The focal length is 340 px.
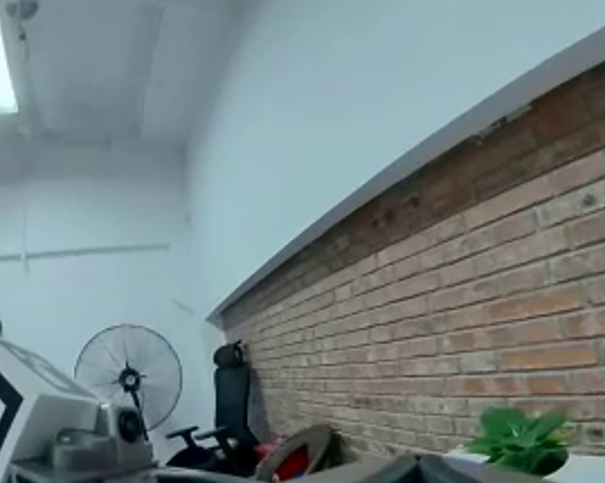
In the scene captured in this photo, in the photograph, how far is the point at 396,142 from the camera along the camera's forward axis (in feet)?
2.637

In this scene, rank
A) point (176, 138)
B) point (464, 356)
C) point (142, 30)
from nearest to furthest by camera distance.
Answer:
point (464, 356)
point (142, 30)
point (176, 138)

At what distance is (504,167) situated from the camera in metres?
0.671

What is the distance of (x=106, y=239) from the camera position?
3129 millimetres

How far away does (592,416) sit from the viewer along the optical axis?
0.451 metres

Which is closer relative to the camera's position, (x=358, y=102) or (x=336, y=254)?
(x=358, y=102)

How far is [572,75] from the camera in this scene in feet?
1.571

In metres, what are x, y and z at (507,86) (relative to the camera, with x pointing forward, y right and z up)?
(0.535, 0.355, 0.305)

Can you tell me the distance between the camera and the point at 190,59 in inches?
102.29

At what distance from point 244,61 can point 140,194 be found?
6.317ft

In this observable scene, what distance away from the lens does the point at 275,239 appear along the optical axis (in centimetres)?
148.5

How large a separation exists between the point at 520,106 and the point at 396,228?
499 millimetres

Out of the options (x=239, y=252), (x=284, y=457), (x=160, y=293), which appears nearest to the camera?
(x=284, y=457)

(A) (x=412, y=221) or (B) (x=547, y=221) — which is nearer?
(B) (x=547, y=221)

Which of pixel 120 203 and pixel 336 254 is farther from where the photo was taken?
pixel 120 203

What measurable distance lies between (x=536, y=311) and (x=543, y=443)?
402 mm

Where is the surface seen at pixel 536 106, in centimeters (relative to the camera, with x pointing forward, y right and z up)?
(59.5, 47.1, 31.0)

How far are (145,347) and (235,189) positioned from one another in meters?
1.549

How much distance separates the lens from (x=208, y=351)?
3.073 metres

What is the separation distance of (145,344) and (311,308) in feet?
5.962

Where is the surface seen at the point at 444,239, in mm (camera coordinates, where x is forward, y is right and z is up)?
(838, 364, 12)

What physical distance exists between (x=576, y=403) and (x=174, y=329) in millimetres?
3118

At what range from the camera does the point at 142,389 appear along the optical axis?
8.349 ft
